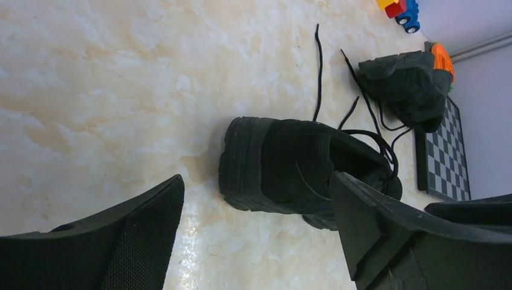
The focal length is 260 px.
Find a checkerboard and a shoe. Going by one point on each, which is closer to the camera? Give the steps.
Checkerboard: pixel (443, 180), depth ≈ 60.0 cm
Shoe: pixel (283, 155), depth ≈ 21.2 cm
Comparison: 21.2 < 60.0
Closer: shoe
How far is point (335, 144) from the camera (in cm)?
21.9
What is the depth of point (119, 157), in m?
0.200
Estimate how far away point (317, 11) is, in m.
0.408
